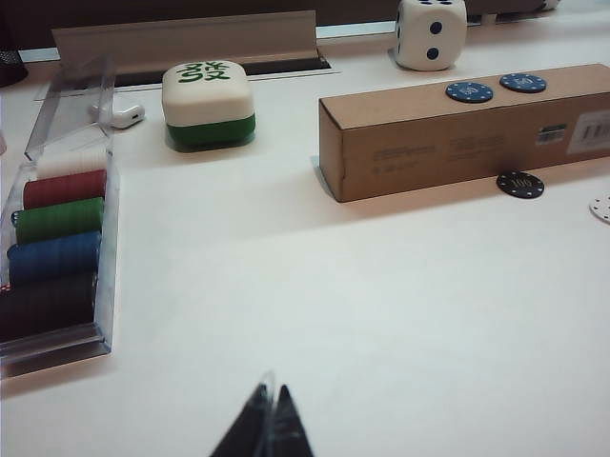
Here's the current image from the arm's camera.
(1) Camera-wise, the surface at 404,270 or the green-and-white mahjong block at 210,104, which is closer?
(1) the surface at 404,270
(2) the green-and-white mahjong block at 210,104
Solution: 1
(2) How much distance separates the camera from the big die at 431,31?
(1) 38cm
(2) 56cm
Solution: 2
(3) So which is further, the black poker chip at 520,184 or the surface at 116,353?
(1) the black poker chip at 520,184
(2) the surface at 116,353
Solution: 1
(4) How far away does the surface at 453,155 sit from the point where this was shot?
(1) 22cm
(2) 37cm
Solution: 2
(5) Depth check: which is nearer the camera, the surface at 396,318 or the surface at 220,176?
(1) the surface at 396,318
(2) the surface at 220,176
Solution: 1
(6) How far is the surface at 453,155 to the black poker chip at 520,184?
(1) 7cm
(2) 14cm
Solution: 1
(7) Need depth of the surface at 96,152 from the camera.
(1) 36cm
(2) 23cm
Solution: 1
